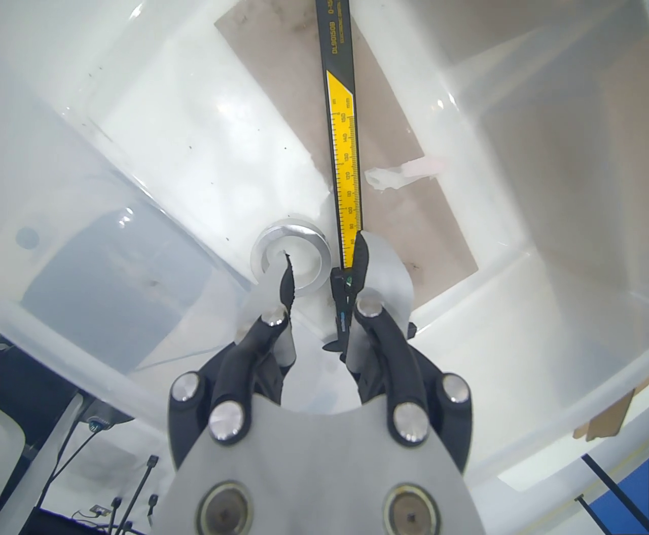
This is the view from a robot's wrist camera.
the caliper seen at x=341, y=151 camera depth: 0.130 metres
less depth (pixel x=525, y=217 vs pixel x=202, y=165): pixel x=202, y=165
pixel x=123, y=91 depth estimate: 0.119 metres
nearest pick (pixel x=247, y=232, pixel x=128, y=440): pixel x=247, y=232
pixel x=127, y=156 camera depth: 0.131 metres
